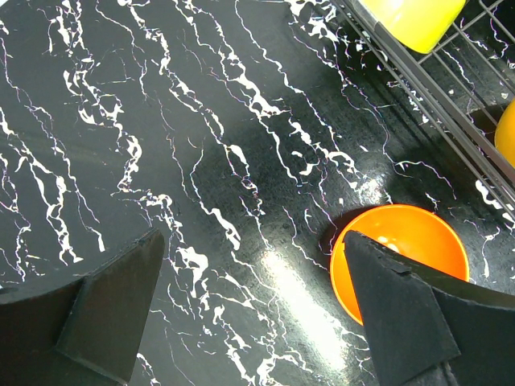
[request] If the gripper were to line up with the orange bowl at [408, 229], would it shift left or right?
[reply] right
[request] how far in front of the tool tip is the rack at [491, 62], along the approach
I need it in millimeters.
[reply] approximately 221 mm
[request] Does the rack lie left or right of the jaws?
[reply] right
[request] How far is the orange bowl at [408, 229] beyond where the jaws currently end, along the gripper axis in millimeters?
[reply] approximately 85 mm
